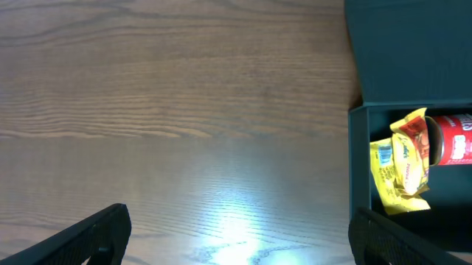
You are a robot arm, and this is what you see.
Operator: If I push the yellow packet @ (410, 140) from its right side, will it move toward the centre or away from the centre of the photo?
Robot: toward the centre
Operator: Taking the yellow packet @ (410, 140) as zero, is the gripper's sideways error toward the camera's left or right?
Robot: left
